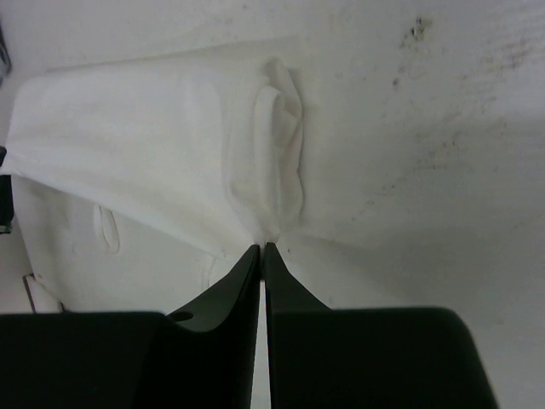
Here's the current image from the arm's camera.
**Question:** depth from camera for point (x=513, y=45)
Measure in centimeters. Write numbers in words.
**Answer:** ten centimetres

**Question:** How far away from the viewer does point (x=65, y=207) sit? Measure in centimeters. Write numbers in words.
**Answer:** forty-two centimetres

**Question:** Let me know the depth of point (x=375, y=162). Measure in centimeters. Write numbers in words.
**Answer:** fourteen centimetres

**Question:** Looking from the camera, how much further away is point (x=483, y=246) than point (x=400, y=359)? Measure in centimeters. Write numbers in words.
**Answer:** nine centimetres

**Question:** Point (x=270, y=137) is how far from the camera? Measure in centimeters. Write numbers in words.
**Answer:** fifteen centimetres

